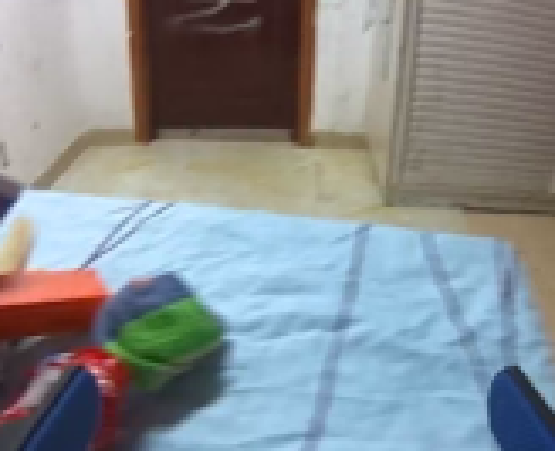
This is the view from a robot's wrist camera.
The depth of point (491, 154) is 6 feet.
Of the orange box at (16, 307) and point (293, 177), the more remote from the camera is point (293, 177).
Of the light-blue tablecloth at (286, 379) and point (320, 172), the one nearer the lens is the light-blue tablecloth at (286, 379).
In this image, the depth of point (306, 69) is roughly 8 feet.
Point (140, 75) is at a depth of 8 feet.
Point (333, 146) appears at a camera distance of 8 feet.
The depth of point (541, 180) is 6 feet.
